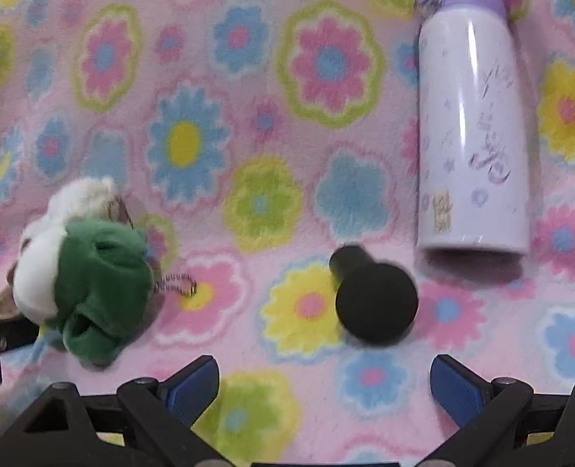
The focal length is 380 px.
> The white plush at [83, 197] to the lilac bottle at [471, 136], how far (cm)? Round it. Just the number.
22
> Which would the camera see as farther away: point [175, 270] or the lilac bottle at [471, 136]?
point [175, 270]
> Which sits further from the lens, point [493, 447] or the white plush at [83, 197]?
white plush at [83, 197]
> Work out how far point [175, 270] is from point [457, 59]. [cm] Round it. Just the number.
21
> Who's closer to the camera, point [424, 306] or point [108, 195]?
point [424, 306]
